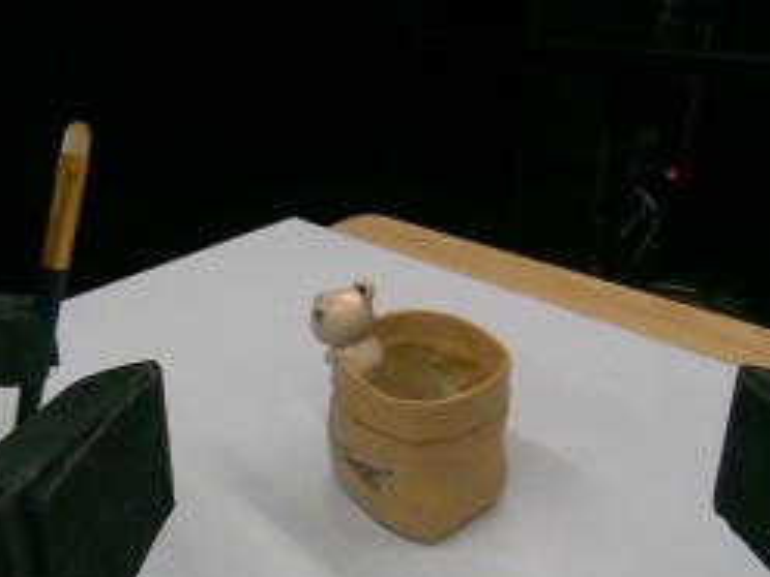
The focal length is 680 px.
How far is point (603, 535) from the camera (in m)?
0.295
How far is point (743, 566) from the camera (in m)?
0.277
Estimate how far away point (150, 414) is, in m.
0.089
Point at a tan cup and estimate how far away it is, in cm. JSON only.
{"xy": [420, 411], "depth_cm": 25.5}
